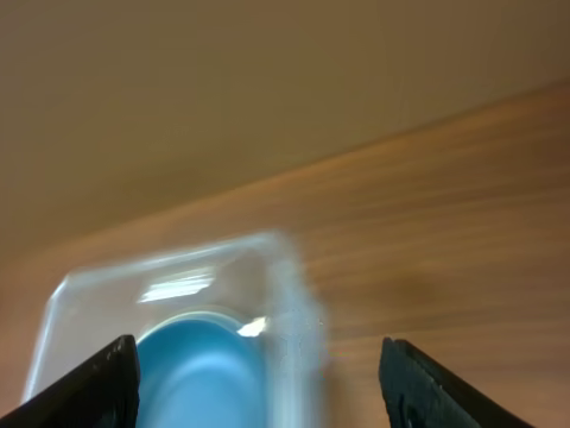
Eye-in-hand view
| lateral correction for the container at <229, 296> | left by 5.0 centimeters |
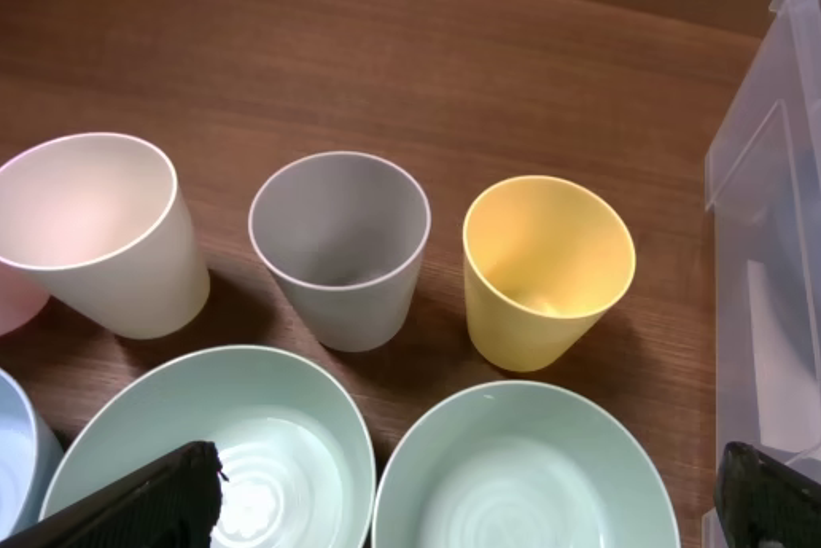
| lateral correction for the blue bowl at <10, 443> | left by 21.4 centimeters |
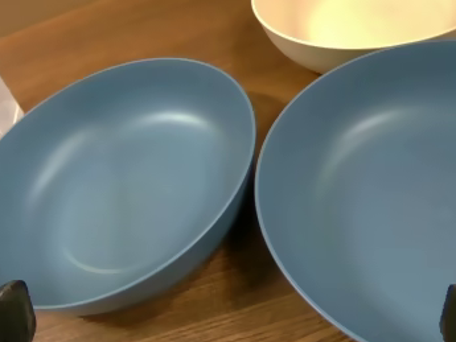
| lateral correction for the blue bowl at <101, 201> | left by 10.8 centimeters |
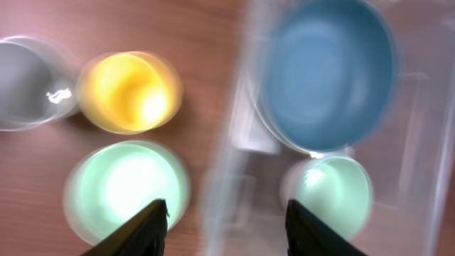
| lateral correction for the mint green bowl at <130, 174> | left by 12.8 centimeters |
